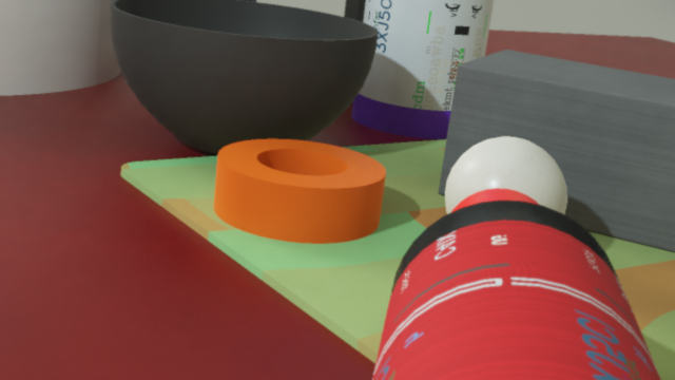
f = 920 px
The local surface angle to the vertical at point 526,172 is 41°.
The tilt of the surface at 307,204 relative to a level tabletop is 90°.
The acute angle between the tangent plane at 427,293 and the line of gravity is 44°.
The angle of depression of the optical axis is 17°.
